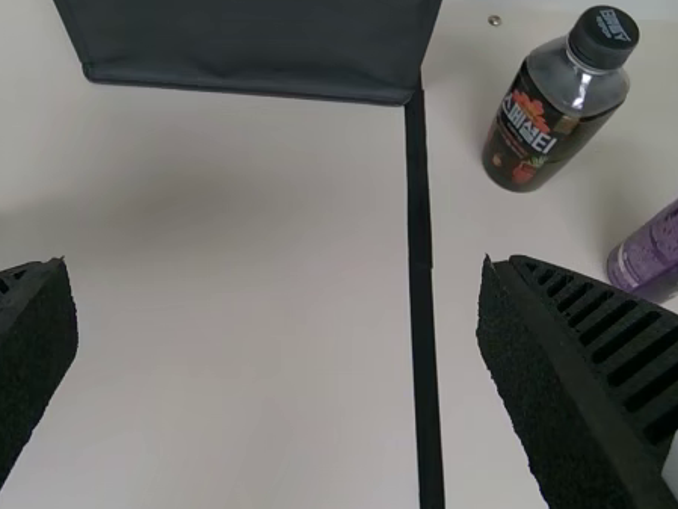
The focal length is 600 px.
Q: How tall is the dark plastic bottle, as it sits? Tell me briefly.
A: In this pose, the height of the dark plastic bottle is 16.5 cm.
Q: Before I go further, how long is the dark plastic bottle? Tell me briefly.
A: Tip to tip, the dark plastic bottle measures about 16.3 cm.
